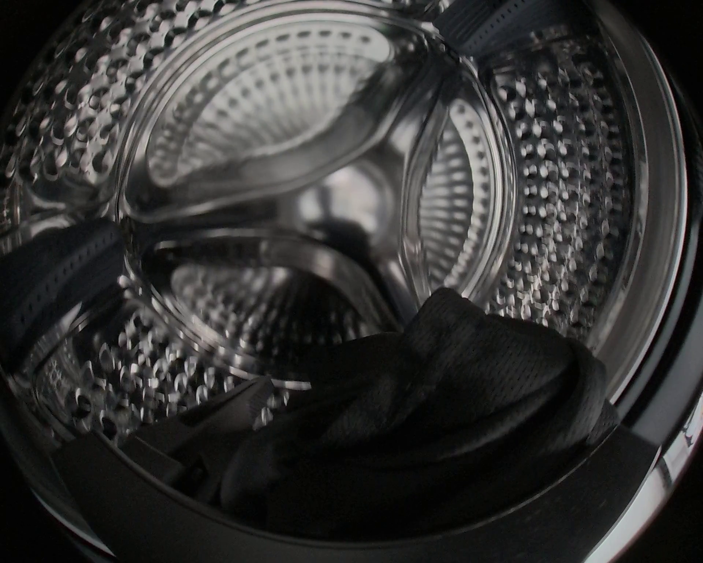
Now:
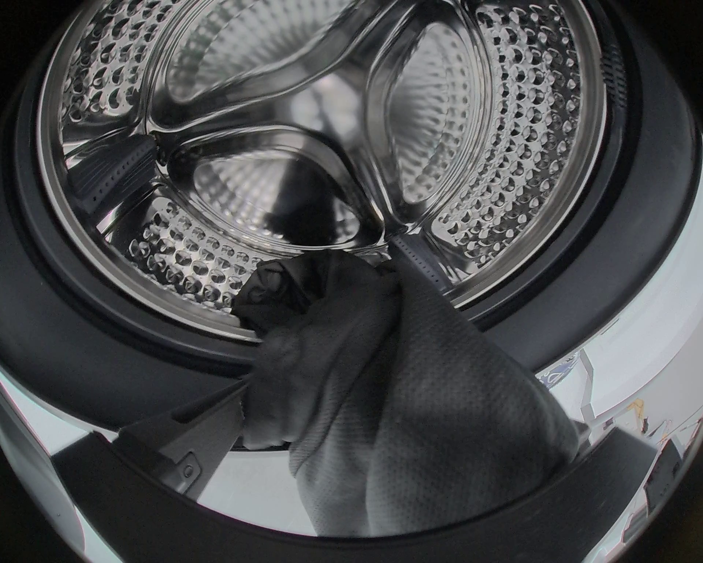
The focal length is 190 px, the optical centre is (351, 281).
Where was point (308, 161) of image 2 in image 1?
[319, 276]
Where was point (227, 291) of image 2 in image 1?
hidden
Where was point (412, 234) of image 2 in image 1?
hidden
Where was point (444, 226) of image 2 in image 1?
hidden
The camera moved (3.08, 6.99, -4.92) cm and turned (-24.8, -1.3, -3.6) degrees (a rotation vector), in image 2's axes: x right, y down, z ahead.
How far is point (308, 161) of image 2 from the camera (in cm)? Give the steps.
Same point in image 1: (319, 276)
Lens distortion: too large to triangulate
Depth: about 22.2 cm
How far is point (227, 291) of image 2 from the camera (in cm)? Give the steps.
Same point in image 1: hidden, so can't triangulate
Depth: about 21.7 cm
